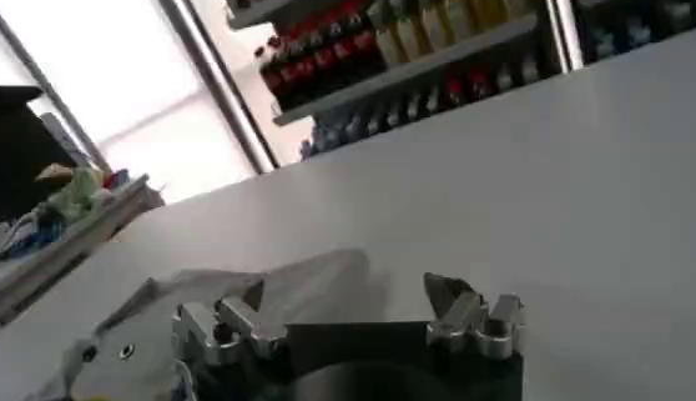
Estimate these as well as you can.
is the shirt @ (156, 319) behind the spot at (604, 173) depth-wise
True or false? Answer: True.
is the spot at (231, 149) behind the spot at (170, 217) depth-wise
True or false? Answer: True.
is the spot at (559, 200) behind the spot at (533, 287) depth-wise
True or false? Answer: True.
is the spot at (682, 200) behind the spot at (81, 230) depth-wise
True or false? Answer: False.
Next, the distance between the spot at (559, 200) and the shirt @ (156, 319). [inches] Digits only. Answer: 14.4
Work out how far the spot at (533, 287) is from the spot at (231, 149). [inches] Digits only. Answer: 95.2
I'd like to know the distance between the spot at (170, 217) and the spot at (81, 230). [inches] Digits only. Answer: 23.4
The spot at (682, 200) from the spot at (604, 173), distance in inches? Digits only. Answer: 2.3
